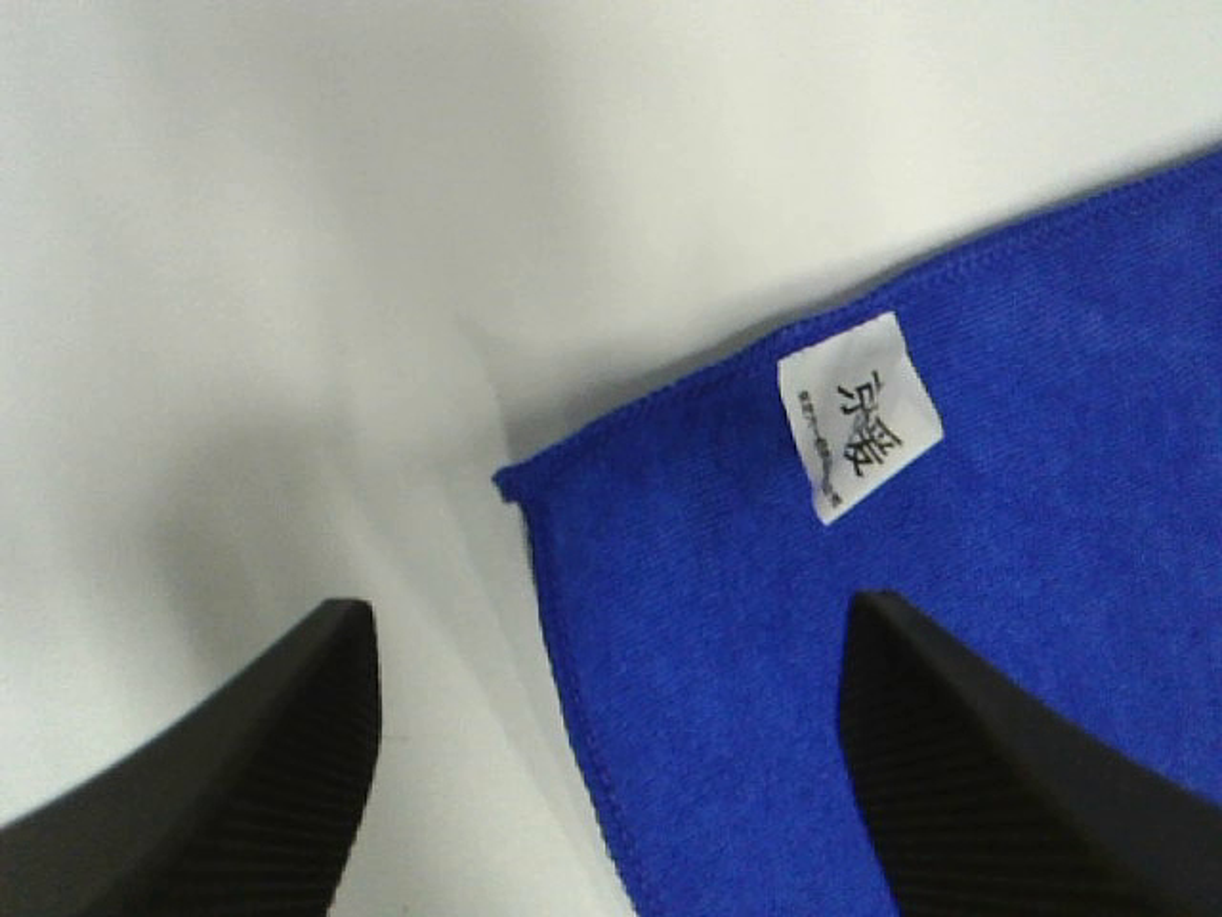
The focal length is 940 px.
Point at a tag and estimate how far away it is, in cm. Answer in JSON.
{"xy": [863, 415], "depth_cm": 17.5}
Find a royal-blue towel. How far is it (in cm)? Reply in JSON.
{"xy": [1054, 530], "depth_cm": 19.0}
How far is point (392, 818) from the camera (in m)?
0.167
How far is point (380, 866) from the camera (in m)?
0.168
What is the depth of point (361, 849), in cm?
16.7
